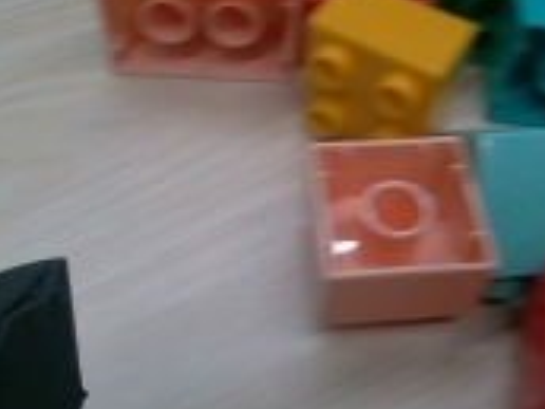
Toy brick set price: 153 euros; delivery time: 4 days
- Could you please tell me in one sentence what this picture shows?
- It shows a close-up of colourful plastic toy bricks lying on a pale surface, with a dark object at the left edge.
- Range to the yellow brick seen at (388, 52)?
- 14.8 centimeters
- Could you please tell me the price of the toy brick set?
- 153 euros
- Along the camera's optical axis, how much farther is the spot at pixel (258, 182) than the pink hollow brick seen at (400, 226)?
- 2.6 centimeters
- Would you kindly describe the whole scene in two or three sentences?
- Several plastic building bricks in pink, yellow, teal and red are gathered on a light, faintly streaked surface. Two pink bricks show their hollow undersides, and a yellow one lies tipped so its studs are visible. A dark object pokes in at the lower left, and the picture is a little blurry.
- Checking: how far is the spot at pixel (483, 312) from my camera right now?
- 14.5 centimeters
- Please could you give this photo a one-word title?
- Bricks
